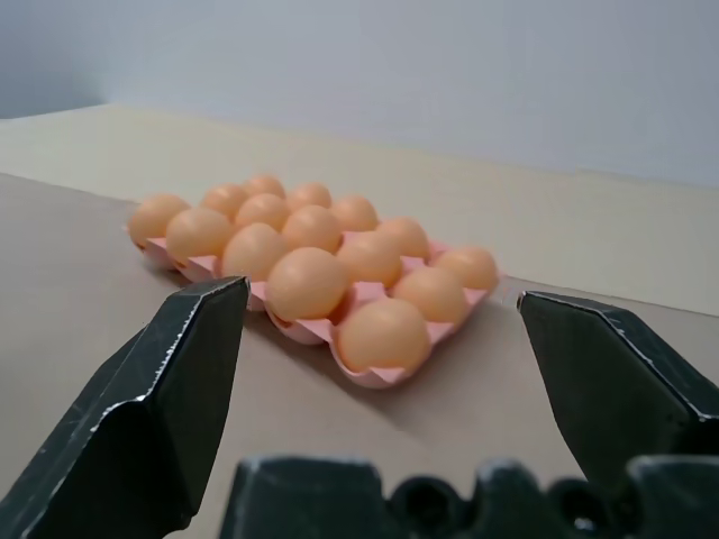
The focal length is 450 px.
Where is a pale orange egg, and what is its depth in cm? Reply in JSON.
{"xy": [198, 233], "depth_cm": 27.0}
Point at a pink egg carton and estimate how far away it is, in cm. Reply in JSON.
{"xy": [200, 268], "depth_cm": 26.6}
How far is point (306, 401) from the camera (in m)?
0.214
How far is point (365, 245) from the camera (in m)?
0.260
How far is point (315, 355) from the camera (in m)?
0.245
